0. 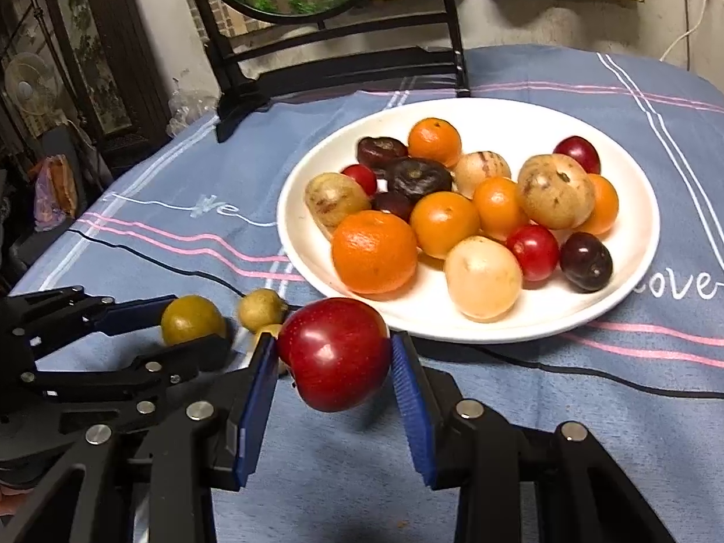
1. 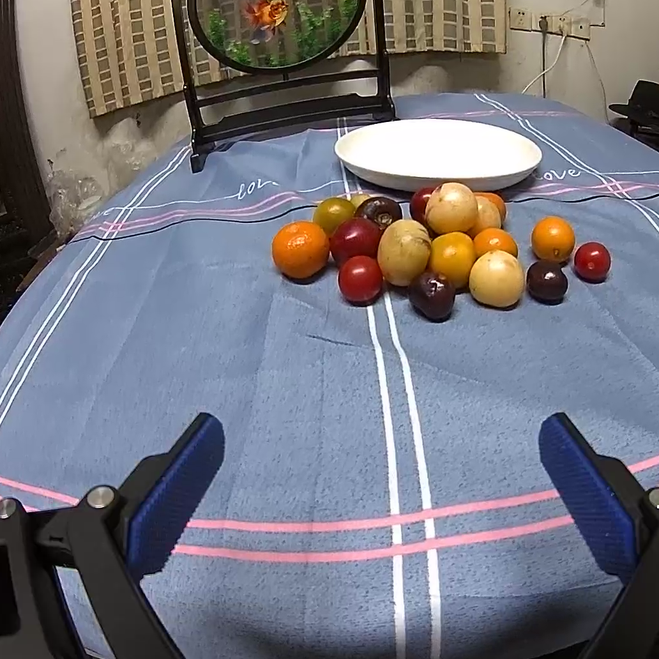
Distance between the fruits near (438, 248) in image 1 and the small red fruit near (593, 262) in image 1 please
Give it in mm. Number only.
123

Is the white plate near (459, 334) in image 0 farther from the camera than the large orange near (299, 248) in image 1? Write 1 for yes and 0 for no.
0

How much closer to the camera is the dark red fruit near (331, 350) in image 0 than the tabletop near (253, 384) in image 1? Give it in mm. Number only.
108

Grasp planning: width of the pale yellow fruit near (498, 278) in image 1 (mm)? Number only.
37

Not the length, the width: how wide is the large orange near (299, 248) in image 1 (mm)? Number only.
45

